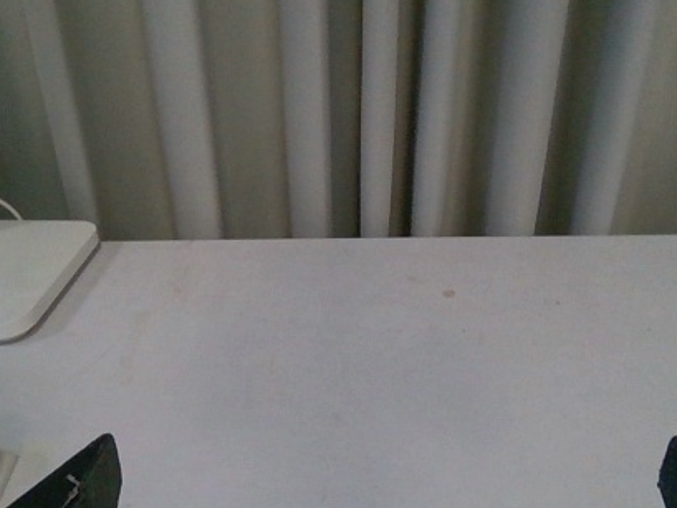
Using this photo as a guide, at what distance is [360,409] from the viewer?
371 mm

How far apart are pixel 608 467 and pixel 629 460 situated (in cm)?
1.3

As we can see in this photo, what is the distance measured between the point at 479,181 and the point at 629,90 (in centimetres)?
14.1

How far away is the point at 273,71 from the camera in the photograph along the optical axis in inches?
22.65

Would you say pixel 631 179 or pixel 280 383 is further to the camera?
pixel 631 179

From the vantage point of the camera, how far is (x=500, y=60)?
55.8 centimetres

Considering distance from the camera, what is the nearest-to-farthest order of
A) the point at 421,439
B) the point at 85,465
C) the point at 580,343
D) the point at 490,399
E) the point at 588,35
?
the point at 85,465, the point at 421,439, the point at 490,399, the point at 580,343, the point at 588,35

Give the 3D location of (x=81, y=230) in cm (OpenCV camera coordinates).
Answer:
(-21.5, -1.9, 54.9)

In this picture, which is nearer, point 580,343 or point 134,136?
point 580,343

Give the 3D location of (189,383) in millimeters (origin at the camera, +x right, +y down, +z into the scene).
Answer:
(-91, 79, 395)

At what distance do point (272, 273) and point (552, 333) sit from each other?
21.3 centimetres

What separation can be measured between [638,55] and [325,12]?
247 millimetres

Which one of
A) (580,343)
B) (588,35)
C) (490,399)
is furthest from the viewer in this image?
(588,35)

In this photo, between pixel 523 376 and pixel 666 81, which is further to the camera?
pixel 666 81

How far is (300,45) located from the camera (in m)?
0.549

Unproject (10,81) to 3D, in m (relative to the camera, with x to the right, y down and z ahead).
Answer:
(-0.288, -0.151, 0.582)

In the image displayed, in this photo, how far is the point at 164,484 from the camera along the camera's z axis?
0.321 m

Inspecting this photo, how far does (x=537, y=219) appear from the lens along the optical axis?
633 millimetres

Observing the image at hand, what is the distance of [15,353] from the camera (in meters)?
0.426

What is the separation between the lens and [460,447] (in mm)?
343

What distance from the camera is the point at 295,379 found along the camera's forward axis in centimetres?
39.7

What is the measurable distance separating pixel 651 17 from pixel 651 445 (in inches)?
13.35

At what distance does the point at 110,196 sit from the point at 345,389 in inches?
13.71
